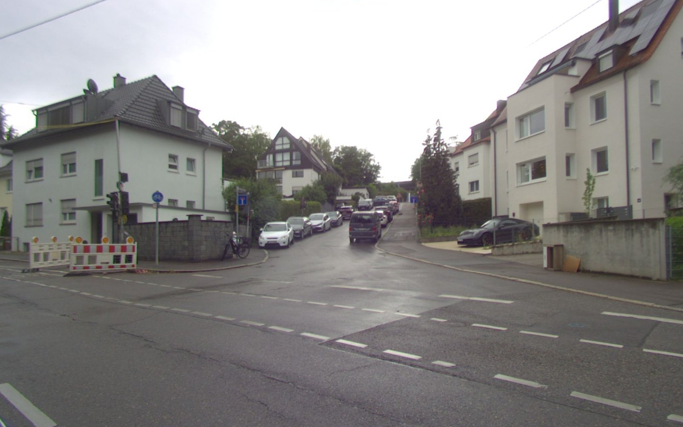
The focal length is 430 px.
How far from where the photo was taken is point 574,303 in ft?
24.6

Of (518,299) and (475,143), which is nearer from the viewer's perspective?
(518,299)

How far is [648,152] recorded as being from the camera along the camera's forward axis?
2167 cm

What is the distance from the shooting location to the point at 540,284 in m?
10.1

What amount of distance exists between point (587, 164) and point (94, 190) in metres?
29.4

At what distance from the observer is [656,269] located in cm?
1050

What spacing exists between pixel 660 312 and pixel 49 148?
33509mm

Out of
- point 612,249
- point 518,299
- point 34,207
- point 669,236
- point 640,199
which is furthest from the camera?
point 34,207

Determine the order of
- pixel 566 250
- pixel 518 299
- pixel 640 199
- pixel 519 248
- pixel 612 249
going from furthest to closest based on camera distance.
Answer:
pixel 640 199
pixel 519 248
pixel 566 250
pixel 612 249
pixel 518 299

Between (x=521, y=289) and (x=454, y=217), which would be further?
(x=454, y=217)

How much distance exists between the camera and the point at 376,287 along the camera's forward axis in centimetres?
1044

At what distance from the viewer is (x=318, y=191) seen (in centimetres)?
4911

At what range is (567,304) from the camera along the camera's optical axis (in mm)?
7480

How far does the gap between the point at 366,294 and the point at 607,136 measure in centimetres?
2086

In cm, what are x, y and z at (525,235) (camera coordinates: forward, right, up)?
(2187, 955, -112)

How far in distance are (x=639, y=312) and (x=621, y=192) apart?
18870 mm

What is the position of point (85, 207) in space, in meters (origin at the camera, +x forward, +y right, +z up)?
(26.41, -15.75, 0.35)

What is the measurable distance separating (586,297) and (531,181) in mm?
21046

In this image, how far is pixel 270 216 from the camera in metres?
30.0

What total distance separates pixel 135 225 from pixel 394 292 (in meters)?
15.3

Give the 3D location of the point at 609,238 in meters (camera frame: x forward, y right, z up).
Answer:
(11.89, 7.57, -0.69)

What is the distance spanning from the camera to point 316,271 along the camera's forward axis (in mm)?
14625

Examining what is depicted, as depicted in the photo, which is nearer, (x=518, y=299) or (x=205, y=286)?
(x=518, y=299)
